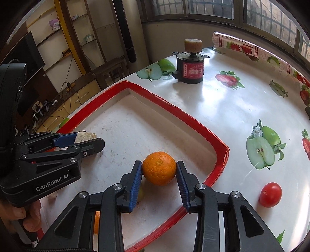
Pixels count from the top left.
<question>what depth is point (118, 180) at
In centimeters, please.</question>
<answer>It's 13.1cm away.</answer>
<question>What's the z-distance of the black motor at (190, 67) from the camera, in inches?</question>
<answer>Looks like 7.7in.</answer>
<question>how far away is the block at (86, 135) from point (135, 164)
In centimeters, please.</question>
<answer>Around 8.7cm.</answer>
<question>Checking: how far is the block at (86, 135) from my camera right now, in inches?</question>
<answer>Roughly 5.6in.</answer>
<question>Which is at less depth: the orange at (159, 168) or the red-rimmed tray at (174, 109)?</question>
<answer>Going with the orange.</answer>
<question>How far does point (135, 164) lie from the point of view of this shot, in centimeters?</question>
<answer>Looks like 11.2cm.</answer>
